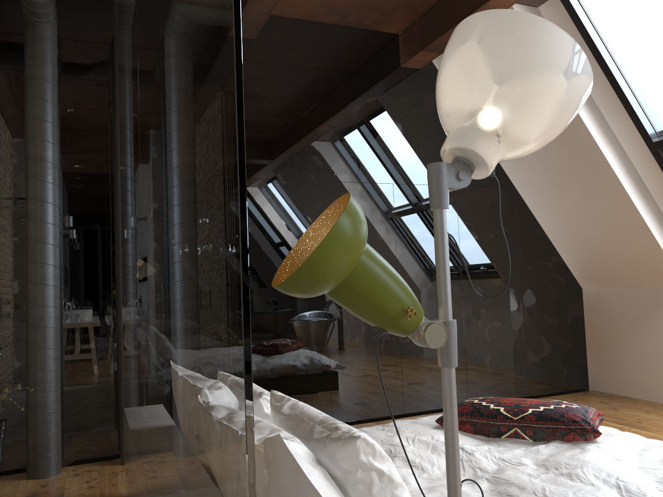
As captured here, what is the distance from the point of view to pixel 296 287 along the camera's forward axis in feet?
2.66

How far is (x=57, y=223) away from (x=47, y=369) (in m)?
0.95

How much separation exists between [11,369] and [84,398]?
0.50 m

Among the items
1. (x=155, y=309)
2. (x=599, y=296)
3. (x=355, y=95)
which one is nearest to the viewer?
(x=155, y=309)

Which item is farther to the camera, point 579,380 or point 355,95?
point 579,380

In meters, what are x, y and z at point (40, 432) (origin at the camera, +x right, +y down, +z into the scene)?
(-1.83, 1.16, 3.60)

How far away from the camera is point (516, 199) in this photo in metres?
5.54

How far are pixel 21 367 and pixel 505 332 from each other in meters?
4.01

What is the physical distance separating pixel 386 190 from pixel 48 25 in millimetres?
2805

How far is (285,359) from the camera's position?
14.9 feet

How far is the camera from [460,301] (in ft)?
17.1

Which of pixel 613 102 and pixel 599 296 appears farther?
pixel 599 296

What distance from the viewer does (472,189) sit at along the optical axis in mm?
5344

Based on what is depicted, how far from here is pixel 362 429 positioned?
9.47 ft

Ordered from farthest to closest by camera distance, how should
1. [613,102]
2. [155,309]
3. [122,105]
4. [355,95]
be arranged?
[355,95] → [613,102] → [122,105] → [155,309]

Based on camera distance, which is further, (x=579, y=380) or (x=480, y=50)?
(x=579, y=380)

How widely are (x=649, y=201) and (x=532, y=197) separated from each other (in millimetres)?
1035

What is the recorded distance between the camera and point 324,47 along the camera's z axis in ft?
16.0

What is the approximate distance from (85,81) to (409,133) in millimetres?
2661

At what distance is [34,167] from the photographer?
3708 millimetres

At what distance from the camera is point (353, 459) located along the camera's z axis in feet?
4.55

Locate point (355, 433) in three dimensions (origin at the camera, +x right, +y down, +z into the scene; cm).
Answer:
(6, 46, 142)

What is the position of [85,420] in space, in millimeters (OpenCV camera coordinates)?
(-1693, 1181, 3946)
